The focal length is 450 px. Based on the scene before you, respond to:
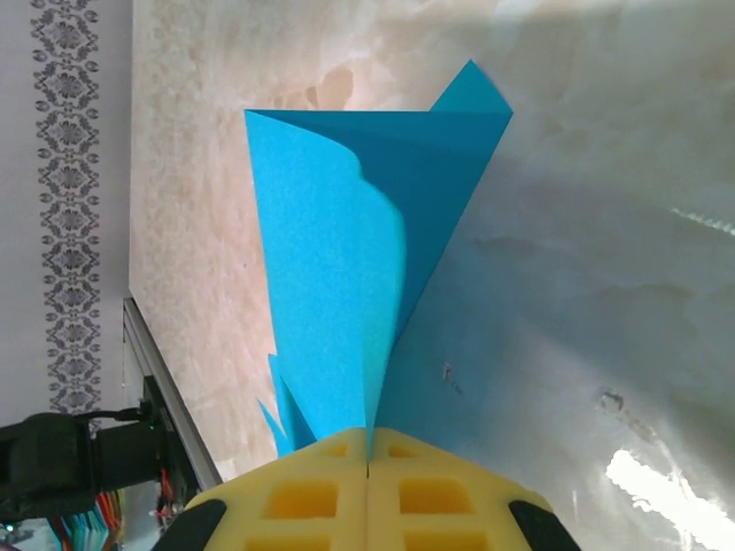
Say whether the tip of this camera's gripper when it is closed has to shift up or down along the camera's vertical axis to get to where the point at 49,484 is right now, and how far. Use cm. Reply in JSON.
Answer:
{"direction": "down", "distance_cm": 13.4}

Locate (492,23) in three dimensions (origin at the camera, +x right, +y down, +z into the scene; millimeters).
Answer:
(36, -74, 128)

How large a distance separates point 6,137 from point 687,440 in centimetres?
72.9

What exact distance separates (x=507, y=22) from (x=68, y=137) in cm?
64.8

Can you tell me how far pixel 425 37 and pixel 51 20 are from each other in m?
0.610

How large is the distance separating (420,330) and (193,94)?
30.6cm

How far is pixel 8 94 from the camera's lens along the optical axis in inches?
21.52

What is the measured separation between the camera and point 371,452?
0.078 metres

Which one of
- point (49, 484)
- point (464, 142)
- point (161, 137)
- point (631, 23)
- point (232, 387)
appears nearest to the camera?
point (631, 23)

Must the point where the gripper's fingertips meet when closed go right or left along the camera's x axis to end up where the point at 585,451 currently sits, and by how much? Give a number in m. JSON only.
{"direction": "right", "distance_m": 0.053}

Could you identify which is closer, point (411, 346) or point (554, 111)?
point (554, 111)

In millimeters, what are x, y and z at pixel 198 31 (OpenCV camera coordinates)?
(-131, -192, 344)

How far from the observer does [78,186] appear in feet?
2.019

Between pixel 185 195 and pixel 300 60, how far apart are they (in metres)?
0.217

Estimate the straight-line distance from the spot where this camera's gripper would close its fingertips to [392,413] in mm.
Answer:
81

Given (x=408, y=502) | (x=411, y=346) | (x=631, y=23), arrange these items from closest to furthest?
(x=408, y=502)
(x=631, y=23)
(x=411, y=346)

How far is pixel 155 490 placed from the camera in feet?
1.638

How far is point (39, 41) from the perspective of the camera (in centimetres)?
54.4

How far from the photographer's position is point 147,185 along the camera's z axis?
51.9 cm

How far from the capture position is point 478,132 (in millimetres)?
127

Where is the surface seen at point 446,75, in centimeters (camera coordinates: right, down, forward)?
(2.5, -6.5, 14.3)

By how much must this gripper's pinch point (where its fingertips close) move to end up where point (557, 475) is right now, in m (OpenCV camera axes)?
(0.049, 0.016, 0.024)

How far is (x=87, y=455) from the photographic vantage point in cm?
40.4

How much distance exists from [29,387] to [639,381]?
2.683ft

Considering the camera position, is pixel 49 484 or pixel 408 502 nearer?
pixel 408 502

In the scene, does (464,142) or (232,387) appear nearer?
(464,142)

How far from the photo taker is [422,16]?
0.150m
